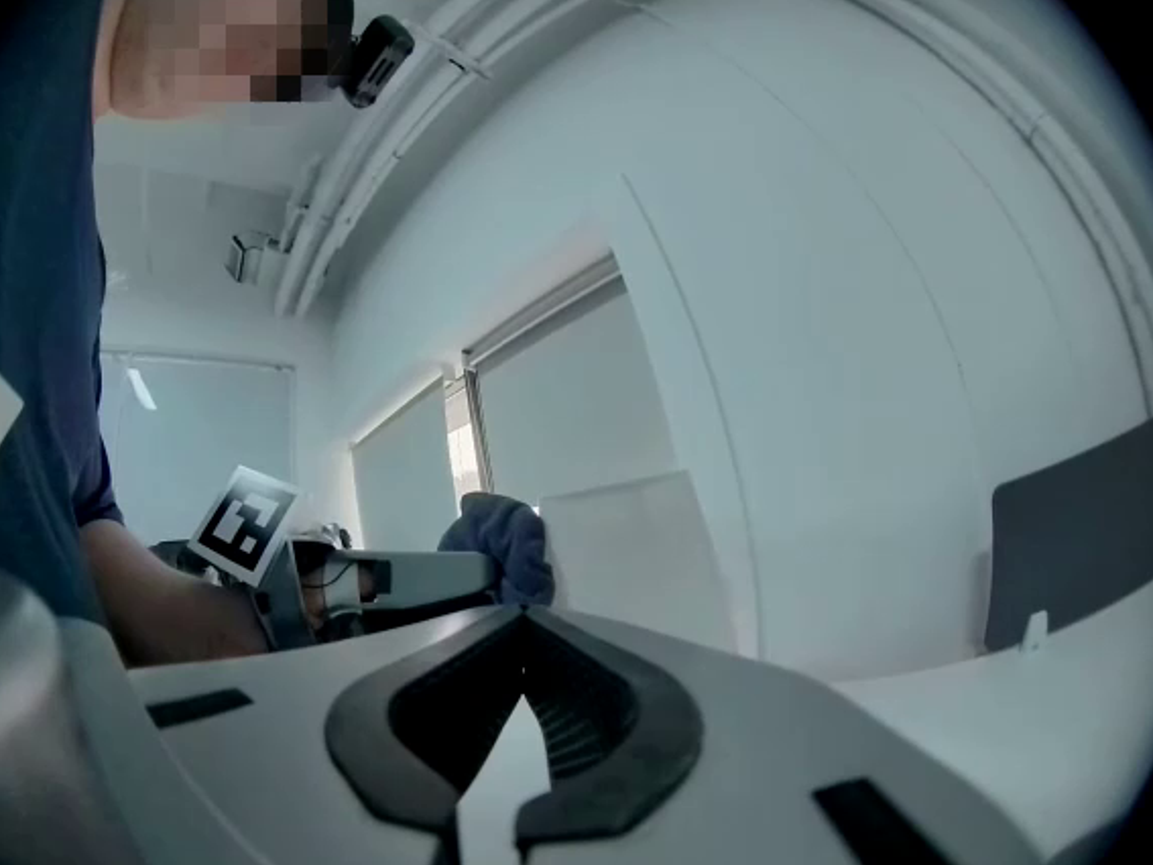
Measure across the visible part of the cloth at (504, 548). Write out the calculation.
Actual span ≈ 8.1 cm
Edges: (455, 521), (554, 576)
Span in pixels = √((554 - 455)² + (576 - 521)²) = 113 px
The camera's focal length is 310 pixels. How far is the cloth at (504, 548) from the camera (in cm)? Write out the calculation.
Distance from the camera = focal length · actual span / span in pixels = 310 · 8.1 / 113 = 22.2 cm
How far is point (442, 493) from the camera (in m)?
1.277
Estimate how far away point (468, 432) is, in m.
1.208
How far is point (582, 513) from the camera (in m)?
0.188
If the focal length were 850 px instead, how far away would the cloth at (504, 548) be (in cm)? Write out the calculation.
Distance from the camera = focal length · actual span / span in pixels = 850 · 8.1 / 113 = 60.9 cm
